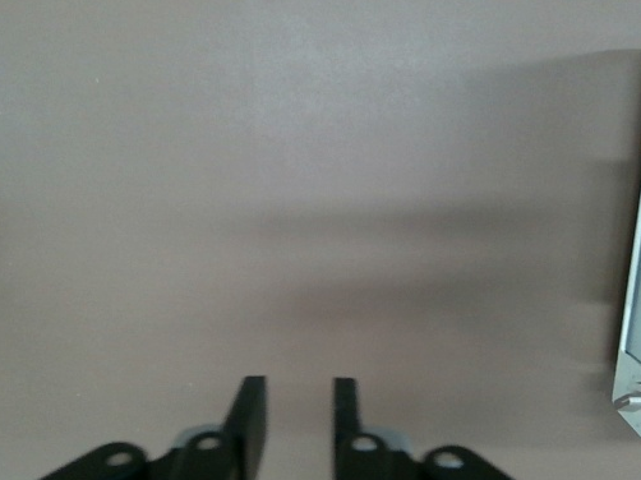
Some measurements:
I need to know which is nearer the camera, point (447, 138) or point (26, 441). point (447, 138)
Say how far point (639, 267) is from point (26, 441). In inches, please. approx. 27.6in
Please report the distance between the lens and point (483, 244). In inches, please. approx. 19.9in
How far does point (169, 229) lie from the point of view of this shot, in inches? approx. 20.6in
How far away from the viewer does point (639, 267) sit, in inches? approx. 18.5in
What is the distance between the camera and point (584, 315), in inches? approx. 20.2in
how far away is point (193, 167) from the camera in this shot
In inches, please. approx. 20.0in
Could you work out the distance between point (584, 315) and point (447, 138), in inches? approx. 9.5in
